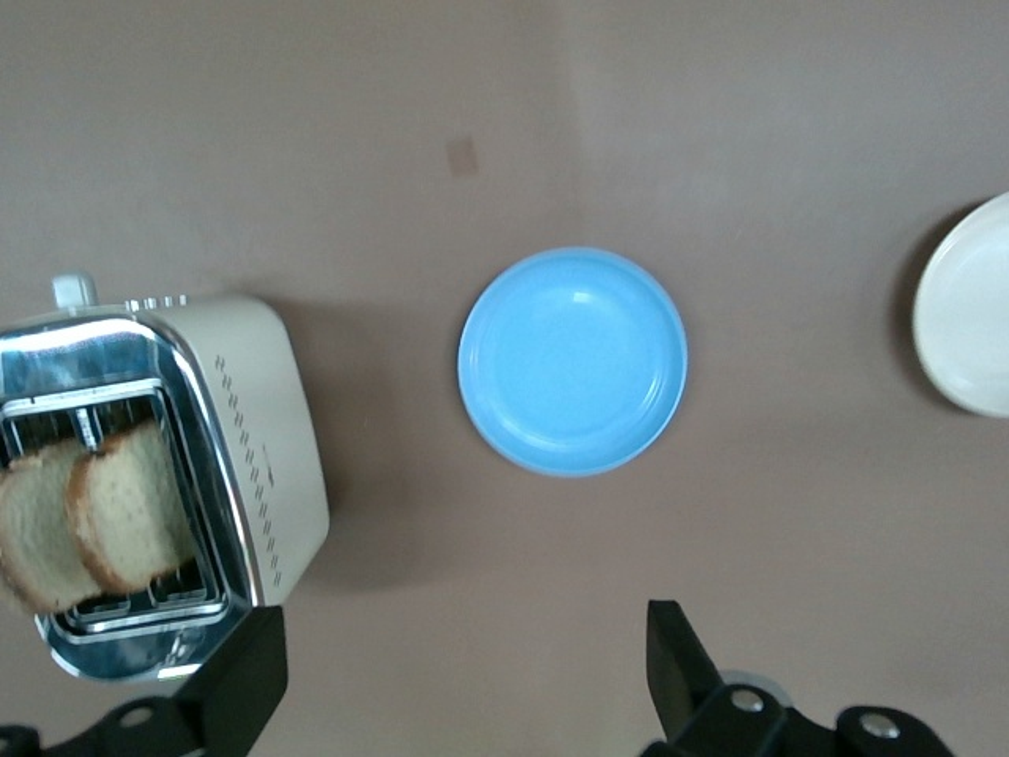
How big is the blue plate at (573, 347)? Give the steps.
Physical size ≈ 20.3 cm
Edges: (572, 248), (572, 475)
Size in pixels = 475 - 248 = 227 px
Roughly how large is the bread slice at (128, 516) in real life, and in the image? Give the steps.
Physical size ≈ 9.2 cm
Edges: (104, 442), (150, 581)
Size in pixels = √((150 - 104)² + (581 - 442)²) = 146 px
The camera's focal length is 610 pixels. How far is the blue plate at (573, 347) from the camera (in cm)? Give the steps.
Depth = focal length × physical size / size in pixels = 610 × 20.3 / 227 = 54.6 cm
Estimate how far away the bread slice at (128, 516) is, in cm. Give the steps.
Depth = focal length × physical size / size in pixels = 610 × 9.2 / 146 = 38.4 cm
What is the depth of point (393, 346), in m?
0.551
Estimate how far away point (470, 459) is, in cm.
57.3
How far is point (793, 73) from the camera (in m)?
0.508
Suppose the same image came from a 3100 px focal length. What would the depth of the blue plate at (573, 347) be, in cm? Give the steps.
Depth = focal length × physical size / size in pixels = 3100 × 20.3 / 227 = 277.2 cm
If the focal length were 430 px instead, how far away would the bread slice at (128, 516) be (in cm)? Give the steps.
Depth = focal length × physical size / size in pixels = 430 × 9.2 / 146 = 27.1 cm
